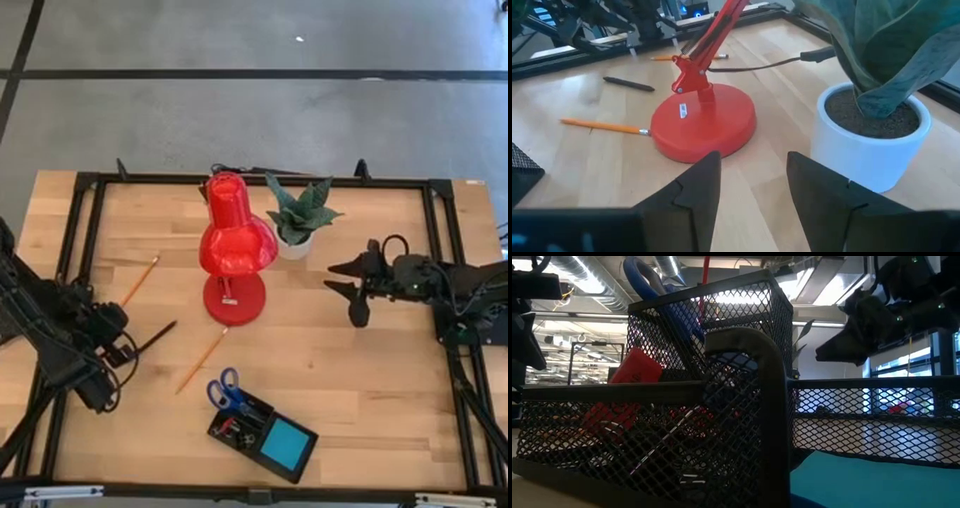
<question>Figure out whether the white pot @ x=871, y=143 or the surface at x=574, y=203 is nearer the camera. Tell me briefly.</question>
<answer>Should be the white pot @ x=871, y=143.</answer>
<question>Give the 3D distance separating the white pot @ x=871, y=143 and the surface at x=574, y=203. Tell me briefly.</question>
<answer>Best guess: 30.9 centimeters.</answer>
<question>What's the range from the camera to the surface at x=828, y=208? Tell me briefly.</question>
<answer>That's 6.9 centimeters.</answer>
